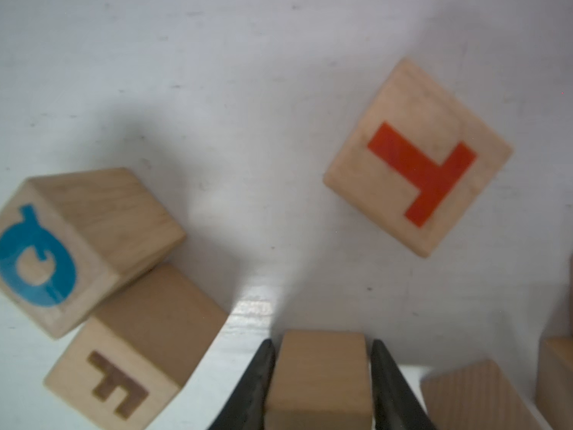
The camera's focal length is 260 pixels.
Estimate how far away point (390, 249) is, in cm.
9.0
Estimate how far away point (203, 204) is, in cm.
8.9
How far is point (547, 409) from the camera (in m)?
0.092
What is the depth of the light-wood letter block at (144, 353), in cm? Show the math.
Real size ~ 2.9 cm
Opposite edges: (94, 314), (184, 384)
Size in the image = sqrt((184 - 94)**2 + (384 - 314)**2) = 114 px
Distance = focal length * real size / size in the image = 260 * 2.9 / 114 = 6.6 cm
